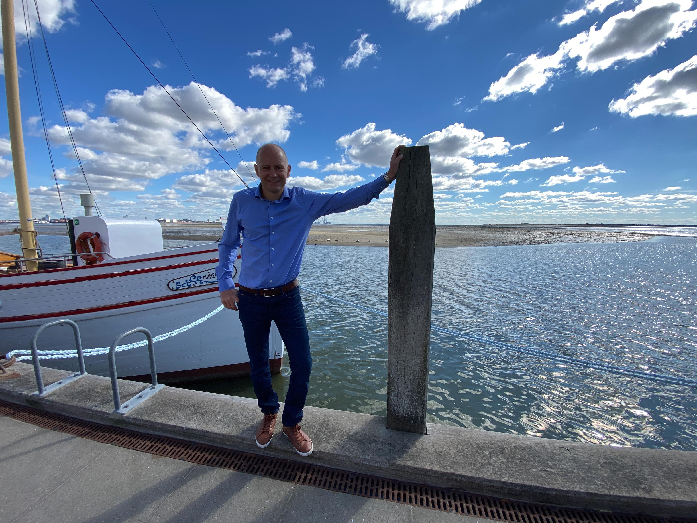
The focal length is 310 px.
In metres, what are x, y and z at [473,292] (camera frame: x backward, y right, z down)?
(-13.13, 5.22, 1.30)

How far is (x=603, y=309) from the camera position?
426 inches

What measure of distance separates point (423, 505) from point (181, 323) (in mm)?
5001

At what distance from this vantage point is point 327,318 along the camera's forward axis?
9.98m

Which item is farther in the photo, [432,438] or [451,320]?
[451,320]

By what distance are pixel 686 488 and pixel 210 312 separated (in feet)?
19.4

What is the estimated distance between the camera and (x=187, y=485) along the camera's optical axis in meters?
2.31

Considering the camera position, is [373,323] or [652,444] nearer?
[652,444]

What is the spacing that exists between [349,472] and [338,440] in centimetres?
25

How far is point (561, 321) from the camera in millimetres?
9555

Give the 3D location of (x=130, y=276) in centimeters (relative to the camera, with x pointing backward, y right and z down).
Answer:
(-542, -376, 26)

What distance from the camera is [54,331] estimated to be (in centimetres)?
558

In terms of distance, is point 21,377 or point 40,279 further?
point 40,279

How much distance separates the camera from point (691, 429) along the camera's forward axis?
4.86 meters

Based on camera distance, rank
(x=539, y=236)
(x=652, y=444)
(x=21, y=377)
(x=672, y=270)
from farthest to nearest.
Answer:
(x=539, y=236)
(x=672, y=270)
(x=652, y=444)
(x=21, y=377)

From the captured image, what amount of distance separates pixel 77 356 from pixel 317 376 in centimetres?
397

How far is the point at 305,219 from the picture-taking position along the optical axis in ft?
8.55

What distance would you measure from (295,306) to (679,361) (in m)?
9.09

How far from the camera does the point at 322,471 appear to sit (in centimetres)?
246

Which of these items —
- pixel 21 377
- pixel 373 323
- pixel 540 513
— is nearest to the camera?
pixel 540 513

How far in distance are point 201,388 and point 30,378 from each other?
9.43ft

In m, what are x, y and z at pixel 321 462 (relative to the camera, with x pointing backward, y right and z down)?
(-2.50, -0.22, 1.60)

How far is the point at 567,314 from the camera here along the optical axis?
1022 cm
